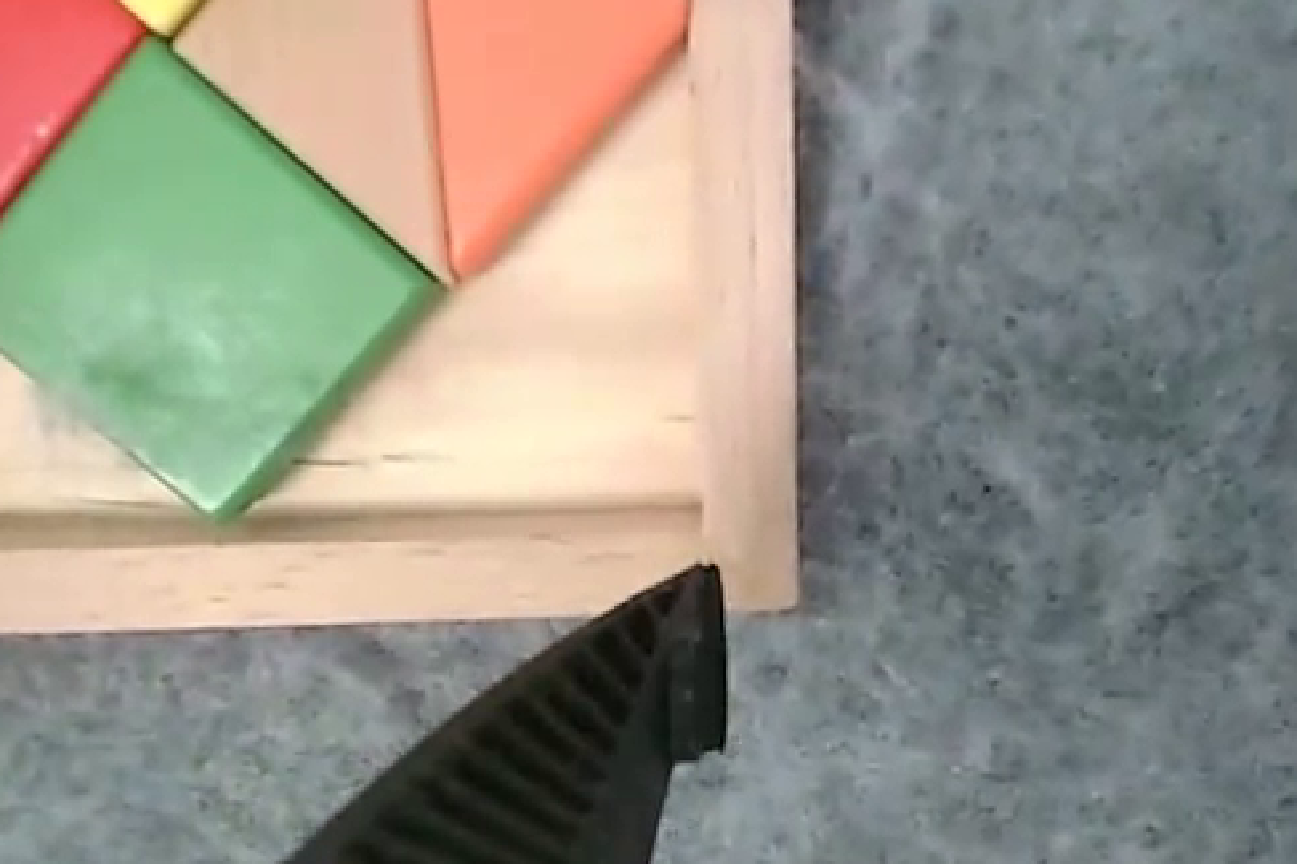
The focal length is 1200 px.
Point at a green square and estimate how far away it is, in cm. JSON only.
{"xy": [179, 280], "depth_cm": 12.9}
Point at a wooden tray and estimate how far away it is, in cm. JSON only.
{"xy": [580, 434], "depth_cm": 13.9}
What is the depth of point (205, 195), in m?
0.13
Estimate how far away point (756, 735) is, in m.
0.15
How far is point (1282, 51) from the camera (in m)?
0.14
